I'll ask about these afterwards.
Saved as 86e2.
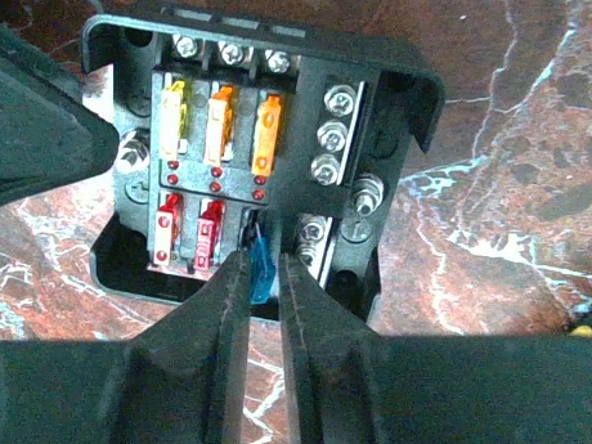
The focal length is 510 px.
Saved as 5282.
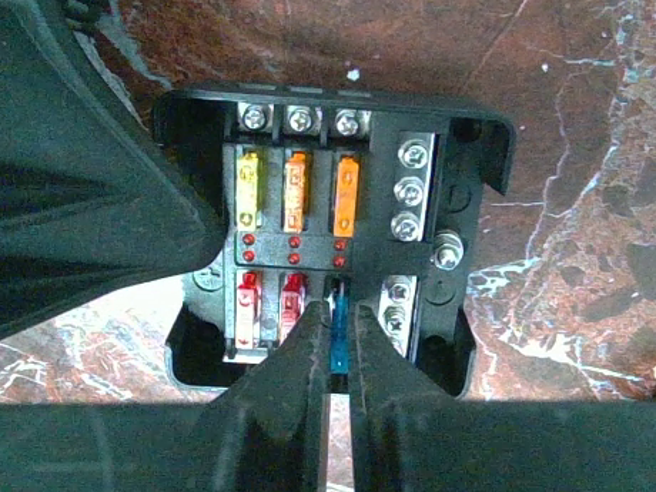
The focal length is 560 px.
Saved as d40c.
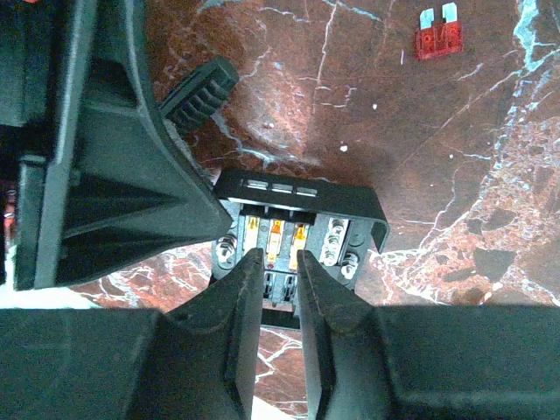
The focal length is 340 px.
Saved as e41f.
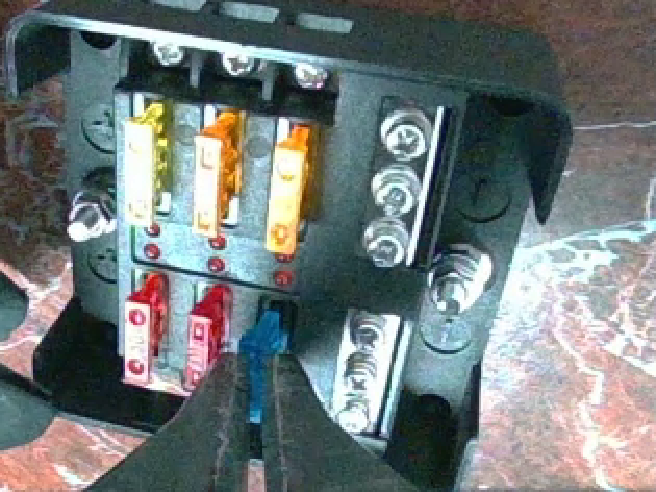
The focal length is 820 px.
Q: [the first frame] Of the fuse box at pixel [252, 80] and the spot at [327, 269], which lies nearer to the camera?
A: The fuse box at pixel [252, 80]
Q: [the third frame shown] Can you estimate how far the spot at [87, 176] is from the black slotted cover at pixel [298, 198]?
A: 9.0 centimetres
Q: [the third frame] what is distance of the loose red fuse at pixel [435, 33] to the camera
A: 14.3 centimetres
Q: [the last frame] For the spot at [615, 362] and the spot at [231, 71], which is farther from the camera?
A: The spot at [615, 362]
